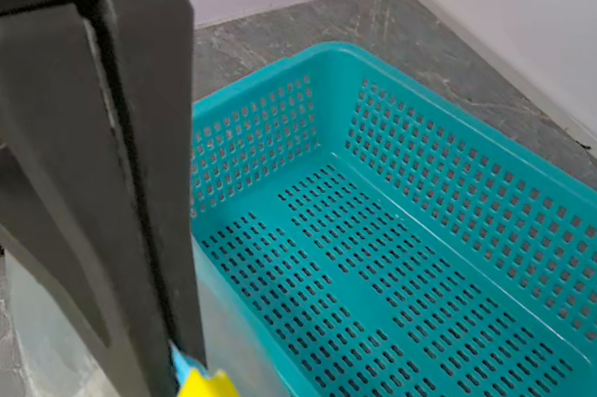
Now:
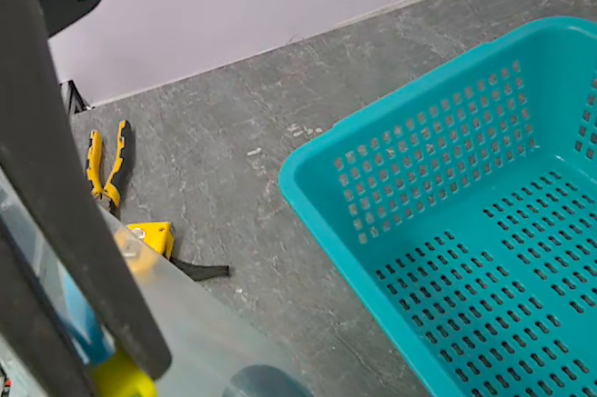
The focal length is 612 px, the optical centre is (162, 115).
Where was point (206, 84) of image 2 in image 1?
hidden
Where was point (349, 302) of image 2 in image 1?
hidden
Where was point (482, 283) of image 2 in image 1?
[276, 253]
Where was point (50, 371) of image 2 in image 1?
moved
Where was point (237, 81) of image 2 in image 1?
hidden
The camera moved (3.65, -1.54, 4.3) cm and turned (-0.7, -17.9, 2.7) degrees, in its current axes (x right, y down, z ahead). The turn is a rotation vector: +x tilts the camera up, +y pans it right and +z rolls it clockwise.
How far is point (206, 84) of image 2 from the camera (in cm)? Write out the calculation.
In image 1: hidden, so can't triangulate
Depth: about 75.8 cm
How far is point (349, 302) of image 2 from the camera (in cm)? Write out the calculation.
In image 1: hidden, so can't triangulate
Depth: about 47.6 cm
